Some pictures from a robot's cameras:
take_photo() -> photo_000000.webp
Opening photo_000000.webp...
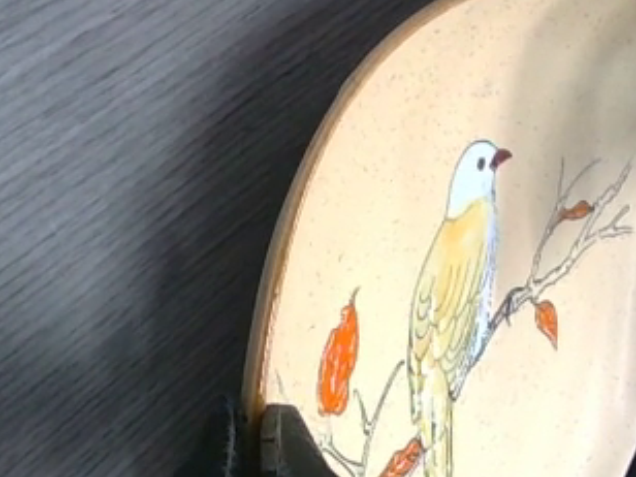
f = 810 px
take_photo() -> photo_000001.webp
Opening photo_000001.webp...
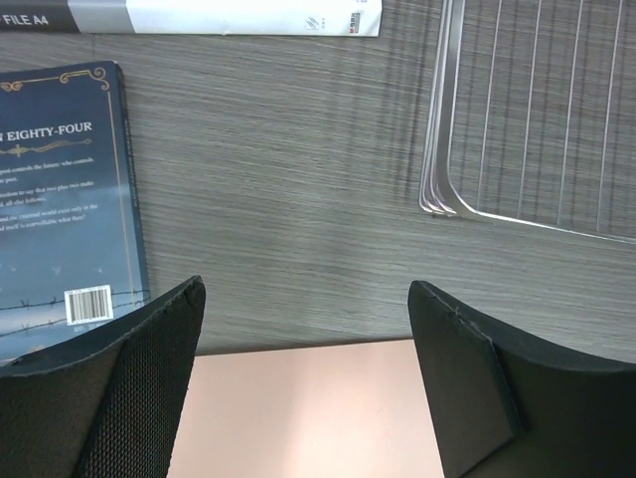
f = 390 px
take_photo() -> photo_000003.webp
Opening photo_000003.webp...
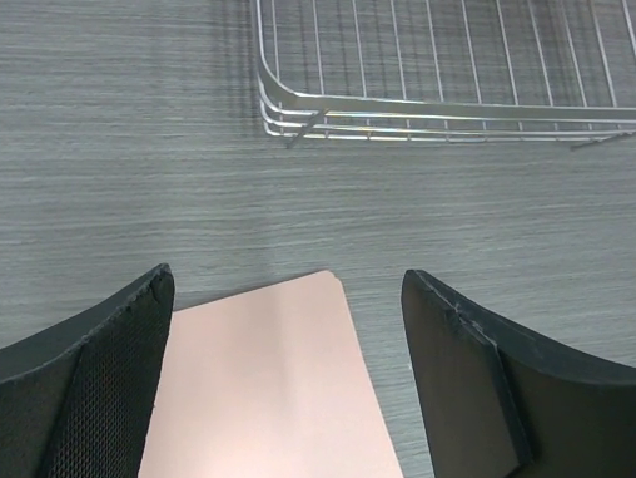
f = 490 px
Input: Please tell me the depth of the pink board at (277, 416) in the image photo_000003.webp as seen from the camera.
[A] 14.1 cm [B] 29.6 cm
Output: B
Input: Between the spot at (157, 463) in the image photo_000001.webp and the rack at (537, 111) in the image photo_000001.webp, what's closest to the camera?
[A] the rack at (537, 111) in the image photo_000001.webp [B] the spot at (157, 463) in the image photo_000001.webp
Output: B
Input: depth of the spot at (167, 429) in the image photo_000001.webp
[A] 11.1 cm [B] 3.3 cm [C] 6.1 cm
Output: A
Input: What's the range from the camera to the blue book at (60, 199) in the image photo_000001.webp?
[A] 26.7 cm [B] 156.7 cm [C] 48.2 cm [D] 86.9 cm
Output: A
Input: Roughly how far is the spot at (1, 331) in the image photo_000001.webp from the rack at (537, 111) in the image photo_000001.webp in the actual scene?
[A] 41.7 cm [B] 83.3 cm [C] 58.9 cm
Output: A
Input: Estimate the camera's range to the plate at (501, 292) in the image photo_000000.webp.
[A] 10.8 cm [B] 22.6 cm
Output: B
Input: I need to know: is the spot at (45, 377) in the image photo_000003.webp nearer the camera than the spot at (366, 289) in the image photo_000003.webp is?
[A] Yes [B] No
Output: A
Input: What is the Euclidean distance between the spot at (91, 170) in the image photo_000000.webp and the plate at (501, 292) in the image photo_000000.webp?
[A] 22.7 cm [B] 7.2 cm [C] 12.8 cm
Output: C
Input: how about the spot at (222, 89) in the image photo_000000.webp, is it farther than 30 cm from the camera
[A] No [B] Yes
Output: A
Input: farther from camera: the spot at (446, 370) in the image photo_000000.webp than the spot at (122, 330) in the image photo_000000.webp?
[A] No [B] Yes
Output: B
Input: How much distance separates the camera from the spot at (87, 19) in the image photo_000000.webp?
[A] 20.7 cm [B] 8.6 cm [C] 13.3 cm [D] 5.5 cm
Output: C
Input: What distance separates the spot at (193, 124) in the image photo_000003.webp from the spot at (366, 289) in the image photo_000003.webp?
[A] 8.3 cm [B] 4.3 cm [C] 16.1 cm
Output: C
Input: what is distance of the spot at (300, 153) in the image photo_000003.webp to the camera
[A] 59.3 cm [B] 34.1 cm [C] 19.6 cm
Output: B
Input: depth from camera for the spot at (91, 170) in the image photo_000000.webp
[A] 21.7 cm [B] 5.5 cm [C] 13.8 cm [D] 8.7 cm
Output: C
